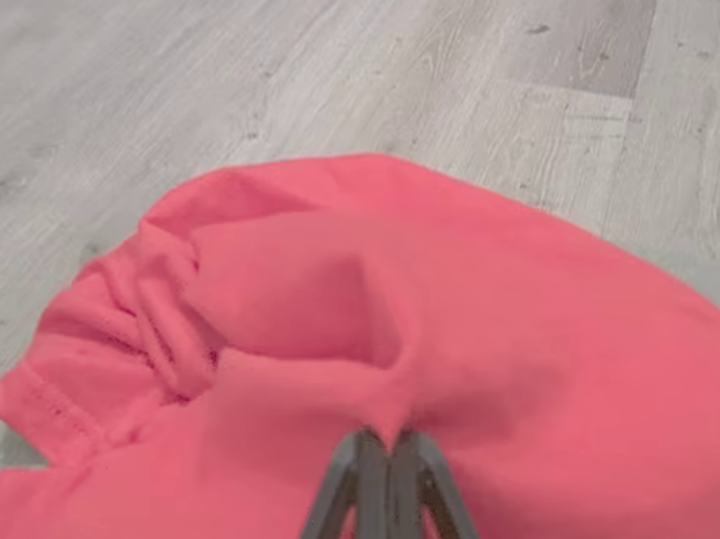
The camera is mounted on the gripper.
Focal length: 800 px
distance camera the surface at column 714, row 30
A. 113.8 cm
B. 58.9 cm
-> A. 113.8 cm
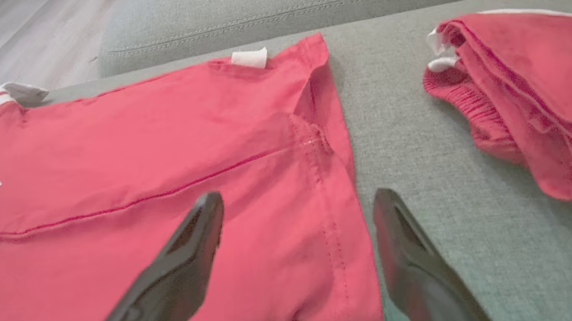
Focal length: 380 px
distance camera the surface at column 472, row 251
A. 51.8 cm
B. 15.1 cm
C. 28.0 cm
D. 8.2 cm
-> B. 15.1 cm
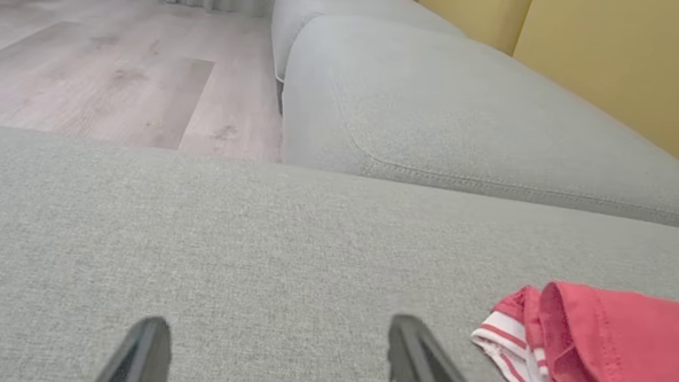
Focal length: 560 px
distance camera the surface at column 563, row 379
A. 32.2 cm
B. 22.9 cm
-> B. 22.9 cm
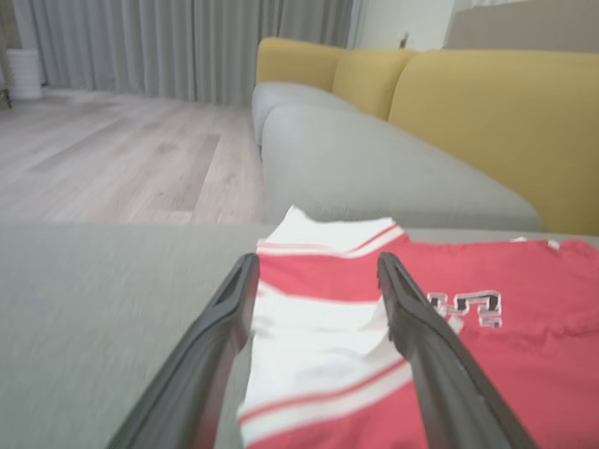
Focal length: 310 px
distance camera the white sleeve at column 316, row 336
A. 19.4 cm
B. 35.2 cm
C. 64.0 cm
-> A. 19.4 cm
